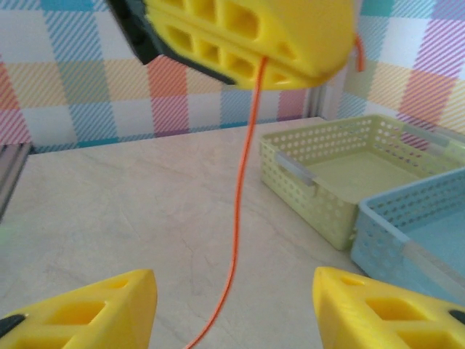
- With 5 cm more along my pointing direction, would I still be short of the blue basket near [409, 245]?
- yes
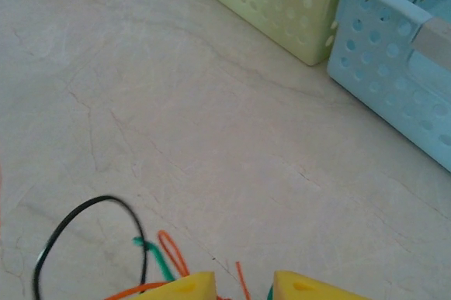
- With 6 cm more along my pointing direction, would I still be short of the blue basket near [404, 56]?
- yes
